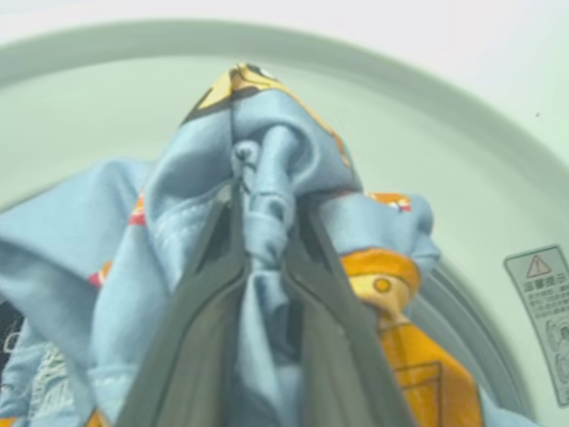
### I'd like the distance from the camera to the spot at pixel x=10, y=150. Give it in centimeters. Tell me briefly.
Roughly 22.1 cm.

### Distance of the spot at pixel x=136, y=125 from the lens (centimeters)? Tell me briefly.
I'd estimate 22.0 cm.

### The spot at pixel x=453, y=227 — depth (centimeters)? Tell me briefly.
Roughly 23.6 cm.

